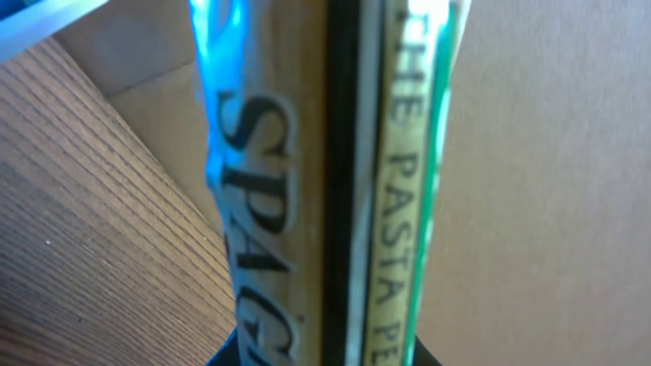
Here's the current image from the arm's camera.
(1) If I'm looking through this camera, how far away is point (143, 330), in metres?
Solution: 0.18
(2) Farther one, point (68, 215) or point (468, 284)?
Solution: point (468, 284)
(3) Give me the depth of point (83, 288). (Unit: metres)
Solution: 0.16
